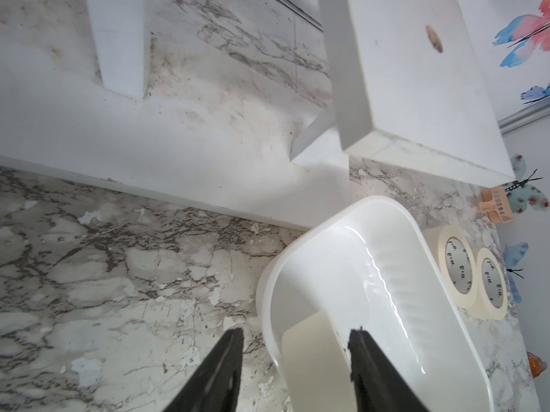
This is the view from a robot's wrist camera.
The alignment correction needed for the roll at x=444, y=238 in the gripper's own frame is 23.0 centimeters right and 10.8 centimeters down.
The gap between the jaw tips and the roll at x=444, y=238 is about 34.7 centimeters.
